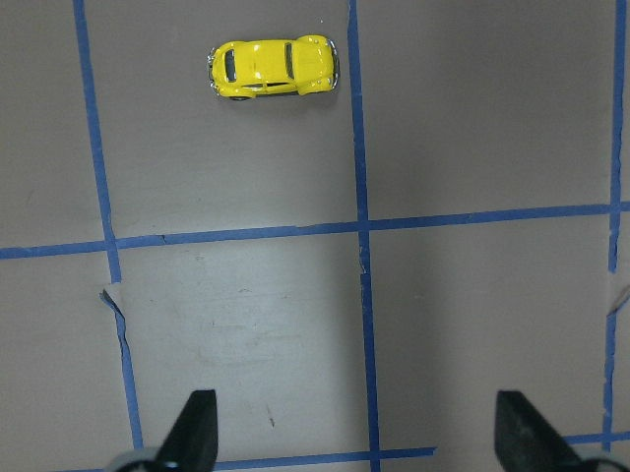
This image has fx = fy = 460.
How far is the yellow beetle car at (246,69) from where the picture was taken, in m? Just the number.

0.391

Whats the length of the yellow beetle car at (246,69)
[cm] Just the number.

11.5

